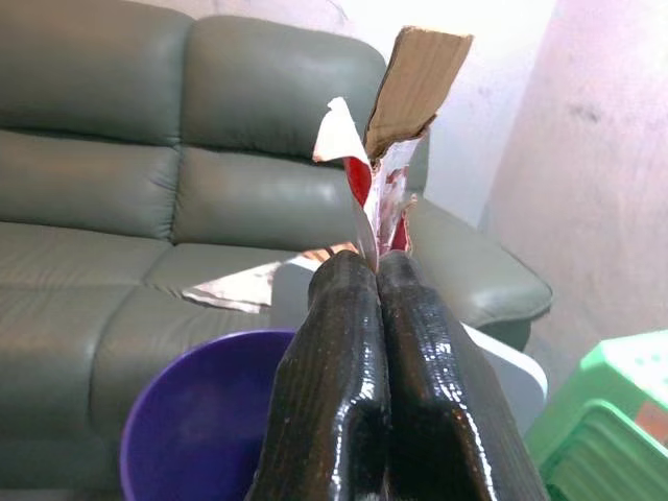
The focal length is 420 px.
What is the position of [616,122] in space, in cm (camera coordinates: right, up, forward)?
(70.5, 30.9, 106.0)

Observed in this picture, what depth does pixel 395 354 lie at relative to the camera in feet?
0.210

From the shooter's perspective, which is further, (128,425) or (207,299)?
(207,299)

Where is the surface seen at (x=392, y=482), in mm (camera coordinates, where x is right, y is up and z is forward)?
(9, -35, 63)

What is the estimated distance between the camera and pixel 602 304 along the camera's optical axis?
1.033 m

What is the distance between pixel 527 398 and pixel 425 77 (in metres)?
0.469

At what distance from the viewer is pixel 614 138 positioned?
1.061 metres

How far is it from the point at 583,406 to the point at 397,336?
69.8 centimetres

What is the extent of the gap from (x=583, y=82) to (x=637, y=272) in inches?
22.26

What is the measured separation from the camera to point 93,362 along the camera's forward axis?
2.224 ft

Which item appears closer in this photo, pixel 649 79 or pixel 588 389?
pixel 588 389

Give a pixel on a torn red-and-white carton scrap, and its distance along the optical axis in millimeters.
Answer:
(380,157), 107 millimeters

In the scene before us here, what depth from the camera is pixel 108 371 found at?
0.677m

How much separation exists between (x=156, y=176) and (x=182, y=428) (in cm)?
78.2

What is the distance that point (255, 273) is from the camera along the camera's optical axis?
0.938m

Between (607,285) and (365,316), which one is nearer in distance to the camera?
(365,316)

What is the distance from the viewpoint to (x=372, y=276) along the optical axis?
3.46 inches

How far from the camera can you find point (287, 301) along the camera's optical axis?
630mm
